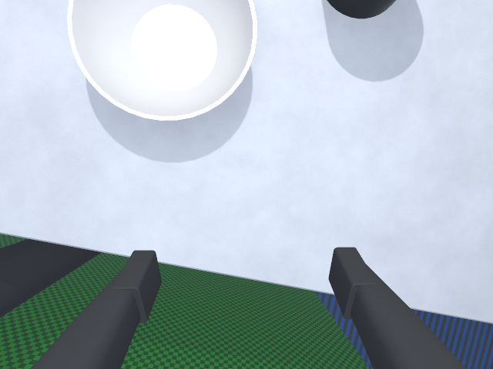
The gripper, to aim squarely at the bowl at (163, 52), must move in the image up.
Moving straight along its axis, the tool tip reaches the level of the bowl at (163, 52) after 15 centimetres.
In the camera picture, the vertical way to aim at the spot at (480, 284) is down.
